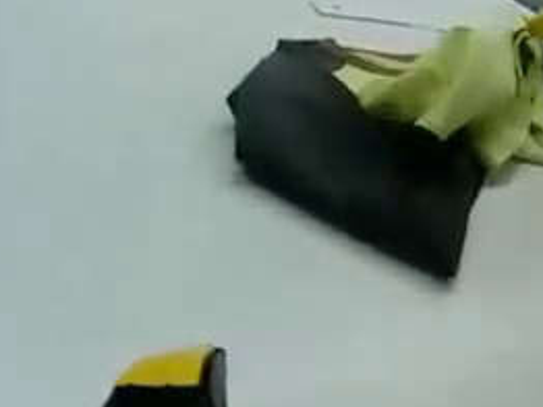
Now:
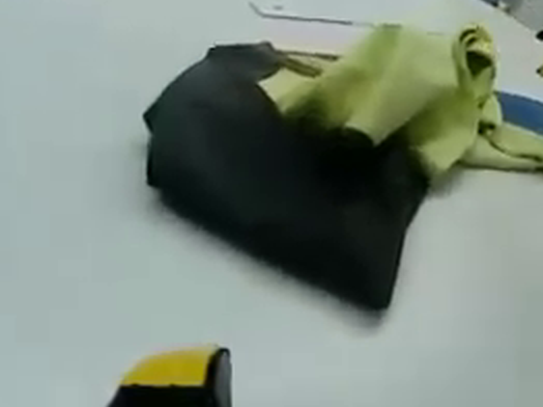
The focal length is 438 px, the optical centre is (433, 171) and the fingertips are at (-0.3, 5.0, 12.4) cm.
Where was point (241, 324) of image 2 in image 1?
[324, 295]
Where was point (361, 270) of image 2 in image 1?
[433, 248]
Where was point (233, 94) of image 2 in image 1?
[320, 87]
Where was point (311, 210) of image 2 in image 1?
[389, 194]
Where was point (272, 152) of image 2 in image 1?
[355, 141]
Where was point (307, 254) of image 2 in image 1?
[388, 231]
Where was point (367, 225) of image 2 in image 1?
[437, 208]
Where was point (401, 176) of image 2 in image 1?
[466, 167]
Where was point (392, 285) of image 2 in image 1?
[458, 263]
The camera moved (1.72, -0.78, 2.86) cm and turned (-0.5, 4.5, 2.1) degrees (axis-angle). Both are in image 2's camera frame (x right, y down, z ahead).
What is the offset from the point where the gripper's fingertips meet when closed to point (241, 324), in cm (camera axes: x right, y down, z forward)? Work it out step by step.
Match in image 1: (324, 295)
Lens distortion: too large to triangulate
Depth ≈ 16.2 cm
Right of the camera ≈ -8.0 cm
Down from the camera ≈ 6.4 cm
From the fingertips = (right, down, depth) − fingertips = (-8.0, 6.4, 16.2) − (-0.3, 5.0, 12.4) = (-7.7, 1.4, 3.8) cm
Would closing now pinch that exact spot? no
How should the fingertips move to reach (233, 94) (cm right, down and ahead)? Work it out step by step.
Match in image 1: (320, 87)
Lens distortion: too large to triangulate
Depth ≈ 23.1 cm
Right of the camera ≈ -11.5 cm
Down from the camera ≈ -4.5 cm
From the fingertips = (right, down, depth) − fingertips = (-11.5, -4.5, 23.1) − (-0.3, 5.0, 12.4) = (-11.2, -9.5, 10.7) cm
Would closing now pinch that exact spot? no
